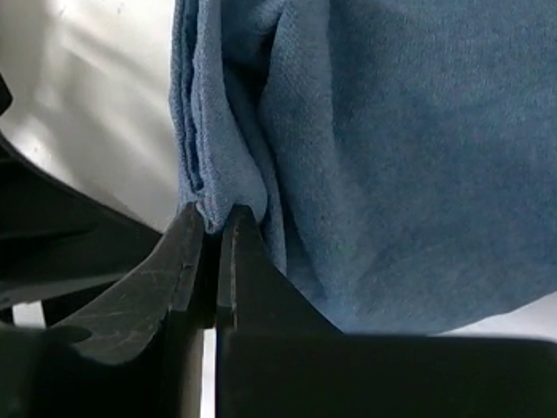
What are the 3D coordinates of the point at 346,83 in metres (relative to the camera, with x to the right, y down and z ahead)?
(0.023, -0.044, 0.214)

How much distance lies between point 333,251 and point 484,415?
0.18 metres

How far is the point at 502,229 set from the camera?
0.730 ft

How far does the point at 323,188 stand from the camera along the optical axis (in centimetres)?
20.1

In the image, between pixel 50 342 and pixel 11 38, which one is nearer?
pixel 50 342

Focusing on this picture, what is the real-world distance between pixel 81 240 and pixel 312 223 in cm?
11.2

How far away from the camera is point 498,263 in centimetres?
22.6

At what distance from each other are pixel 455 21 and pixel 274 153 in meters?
0.07

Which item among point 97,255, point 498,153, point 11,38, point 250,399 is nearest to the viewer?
point 250,399

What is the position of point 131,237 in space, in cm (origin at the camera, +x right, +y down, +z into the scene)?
(-6.4, 1.2, 27.1)

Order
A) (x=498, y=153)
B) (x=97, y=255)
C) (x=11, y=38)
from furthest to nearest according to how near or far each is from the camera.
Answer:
(x=11, y=38), (x=97, y=255), (x=498, y=153)

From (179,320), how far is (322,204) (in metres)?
0.12

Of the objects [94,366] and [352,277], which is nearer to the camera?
[94,366]

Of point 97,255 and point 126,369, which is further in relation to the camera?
point 97,255

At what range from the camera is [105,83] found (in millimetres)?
363

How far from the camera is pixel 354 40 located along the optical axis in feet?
0.70

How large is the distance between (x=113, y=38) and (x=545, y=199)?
24.9 cm

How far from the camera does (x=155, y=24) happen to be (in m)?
0.33

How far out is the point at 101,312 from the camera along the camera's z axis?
0.276 feet

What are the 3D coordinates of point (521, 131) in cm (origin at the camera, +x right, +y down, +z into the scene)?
(8.0, -2.6, 20.9)

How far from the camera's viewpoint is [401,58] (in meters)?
0.21

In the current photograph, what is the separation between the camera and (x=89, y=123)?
37.9 cm

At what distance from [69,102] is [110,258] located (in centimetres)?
16.0
